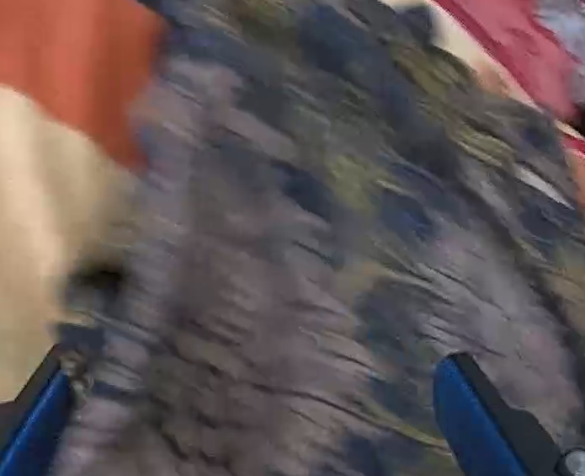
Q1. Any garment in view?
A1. yes

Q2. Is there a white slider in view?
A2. no

